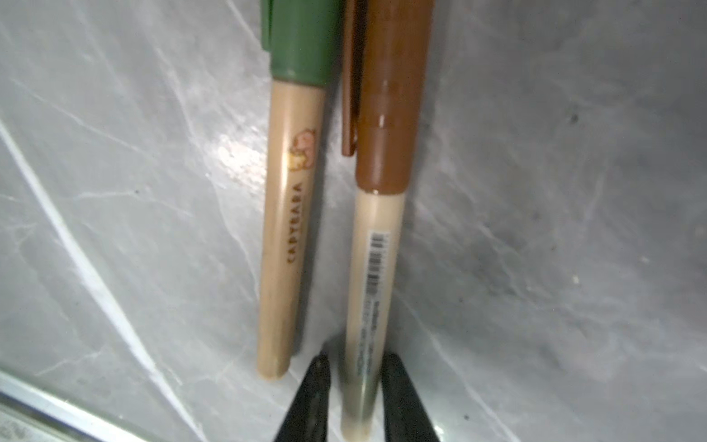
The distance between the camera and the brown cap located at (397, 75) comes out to 2.3 inches.
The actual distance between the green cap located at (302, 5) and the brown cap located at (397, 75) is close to 0.8 inches.
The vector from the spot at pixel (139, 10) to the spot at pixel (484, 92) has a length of 3.2 inches.
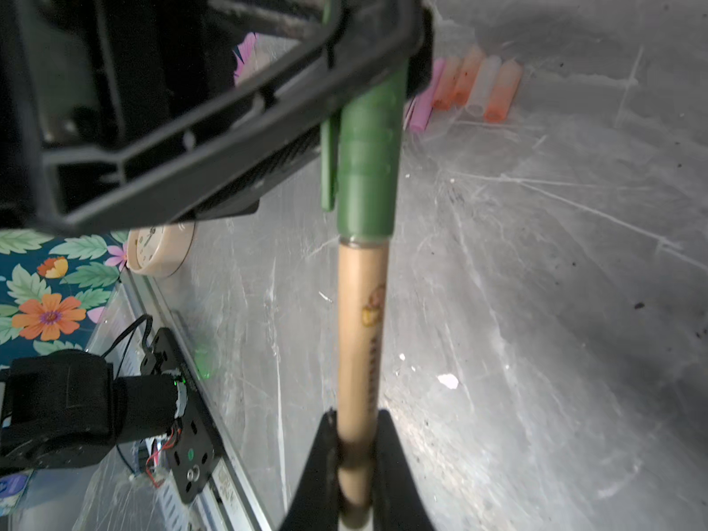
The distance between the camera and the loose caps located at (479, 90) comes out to 8.5 inches.
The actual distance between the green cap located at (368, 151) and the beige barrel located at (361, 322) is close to 1.4 inches.
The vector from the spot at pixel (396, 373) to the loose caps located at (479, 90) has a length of 8.1 inches.
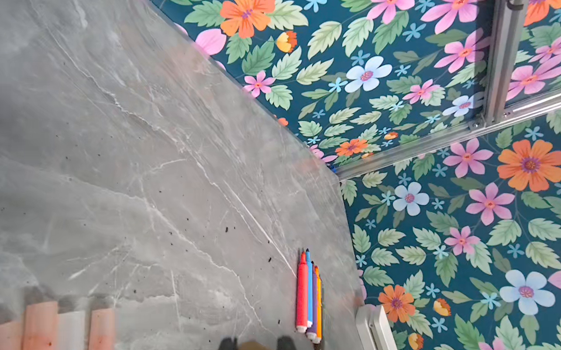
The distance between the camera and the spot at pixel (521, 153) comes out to 29.3 inches.
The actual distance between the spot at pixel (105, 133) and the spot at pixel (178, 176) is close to 3.2 inches.
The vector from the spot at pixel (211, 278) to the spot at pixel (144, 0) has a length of 12.2 inches.
